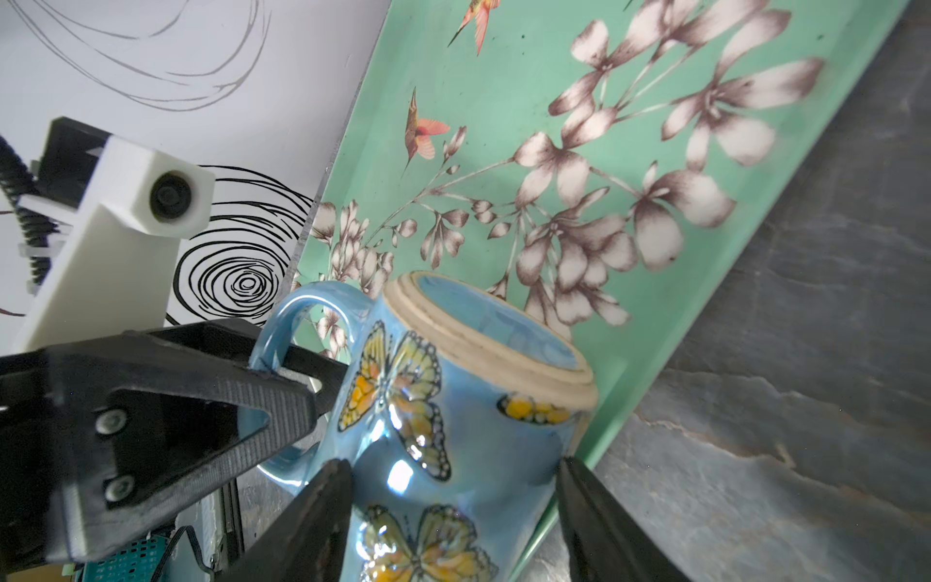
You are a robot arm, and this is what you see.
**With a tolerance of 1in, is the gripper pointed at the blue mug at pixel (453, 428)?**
Yes

